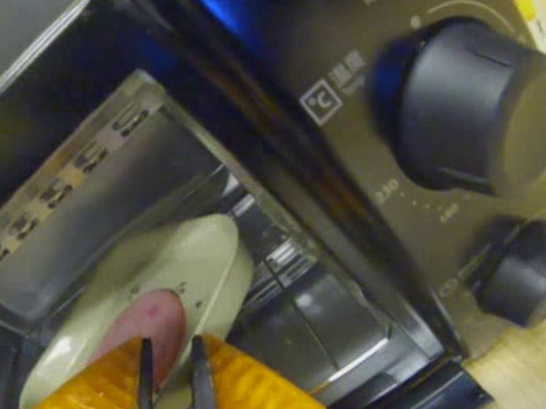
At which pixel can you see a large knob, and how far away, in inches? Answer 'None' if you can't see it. (476, 105), 2.5 inches
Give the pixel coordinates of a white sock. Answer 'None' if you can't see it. None
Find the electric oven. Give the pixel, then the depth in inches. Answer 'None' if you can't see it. (236, 127), 2.8 inches
